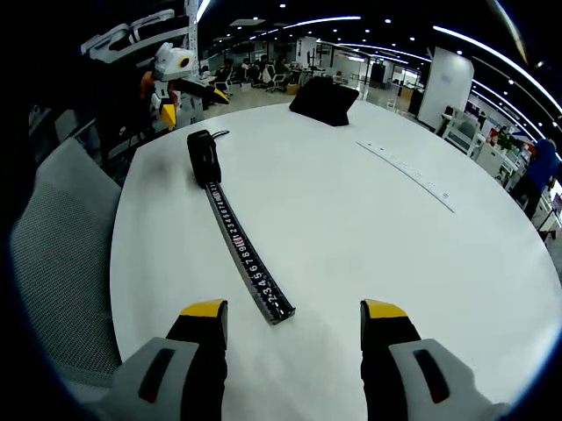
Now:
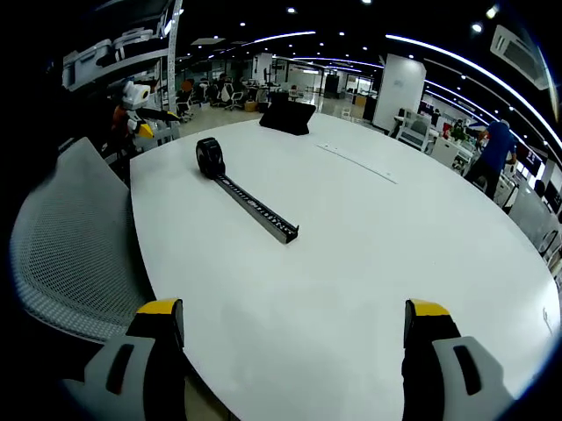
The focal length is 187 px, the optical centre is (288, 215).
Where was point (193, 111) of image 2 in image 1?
[233, 91]
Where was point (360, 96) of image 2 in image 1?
[406, 89]
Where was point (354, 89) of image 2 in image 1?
[400, 81]
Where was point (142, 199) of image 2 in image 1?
[129, 204]
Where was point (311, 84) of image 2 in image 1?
[356, 72]
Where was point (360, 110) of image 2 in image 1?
[406, 103]
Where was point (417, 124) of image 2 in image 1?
[465, 126]
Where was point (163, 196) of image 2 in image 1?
[148, 204]
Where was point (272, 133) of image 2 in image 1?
[304, 121]
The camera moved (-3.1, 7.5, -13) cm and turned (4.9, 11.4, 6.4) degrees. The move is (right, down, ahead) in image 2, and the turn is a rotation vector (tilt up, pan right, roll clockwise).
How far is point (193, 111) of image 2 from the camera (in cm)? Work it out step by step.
In image 1: (233, 91)
Lens distortion: too large to triangulate
Depth ≈ 411.8 cm
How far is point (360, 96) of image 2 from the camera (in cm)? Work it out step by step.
In image 1: (406, 89)
Lens distortion: too large to triangulate
Depth ≈ 496.4 cm
